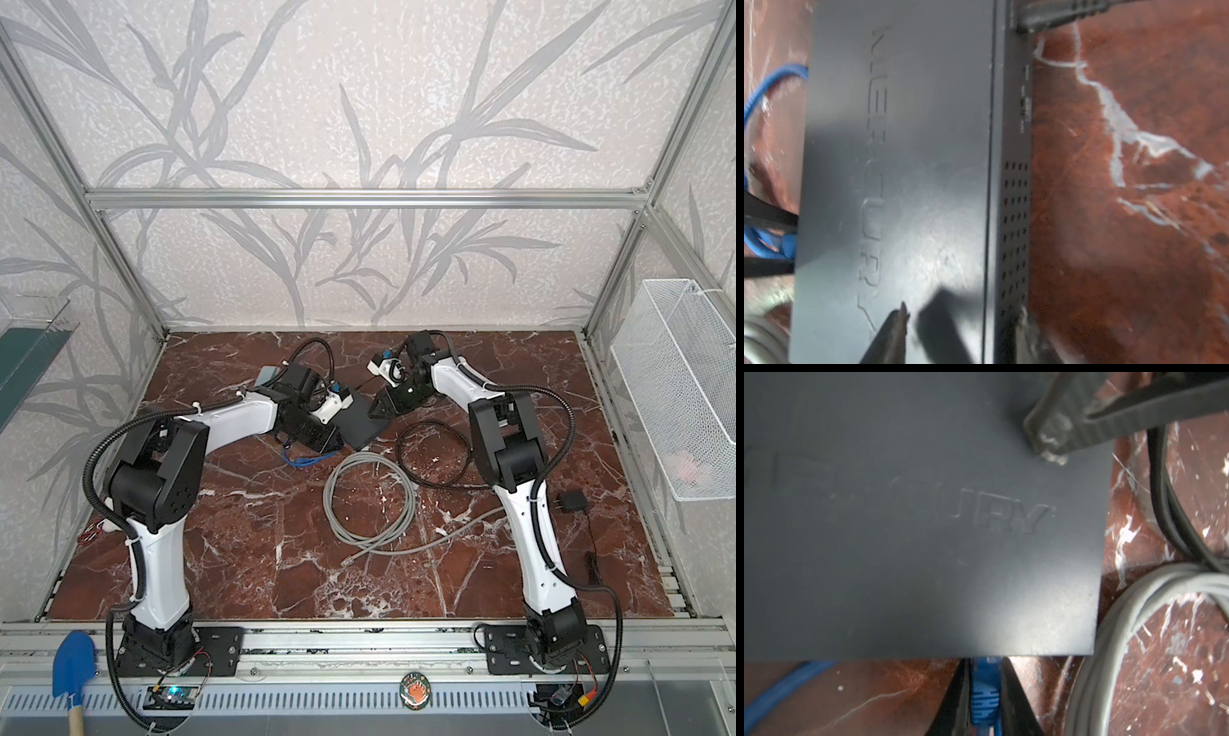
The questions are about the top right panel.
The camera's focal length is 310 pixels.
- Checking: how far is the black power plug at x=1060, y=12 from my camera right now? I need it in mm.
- 87 mm
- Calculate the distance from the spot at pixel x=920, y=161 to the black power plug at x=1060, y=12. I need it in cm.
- 5.9 cm
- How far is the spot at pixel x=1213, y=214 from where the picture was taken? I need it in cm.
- 8.9 cm
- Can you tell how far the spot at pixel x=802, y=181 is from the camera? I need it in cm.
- 13.3 cm
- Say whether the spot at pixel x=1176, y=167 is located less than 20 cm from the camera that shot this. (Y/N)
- Y
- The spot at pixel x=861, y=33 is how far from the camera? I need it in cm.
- 11.4 cm
